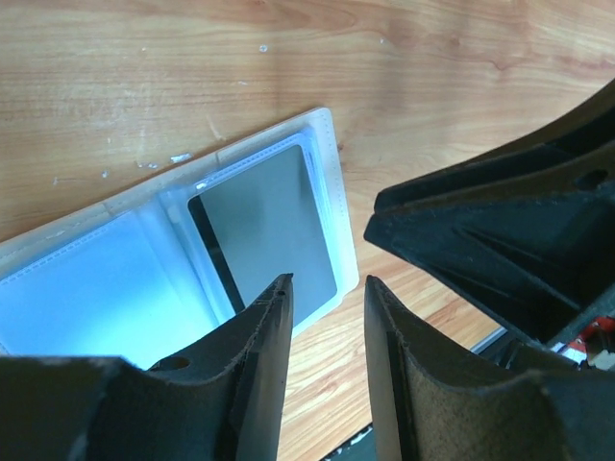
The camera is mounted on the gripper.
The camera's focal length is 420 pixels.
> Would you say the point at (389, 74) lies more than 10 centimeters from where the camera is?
Yep
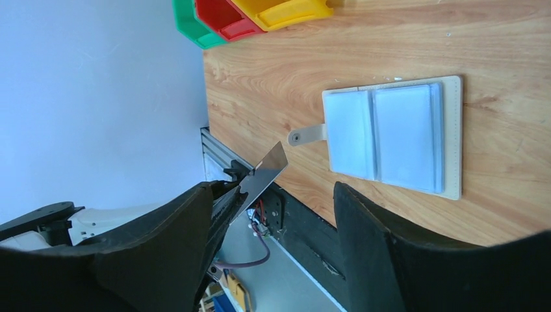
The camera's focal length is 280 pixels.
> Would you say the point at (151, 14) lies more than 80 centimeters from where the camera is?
Nope
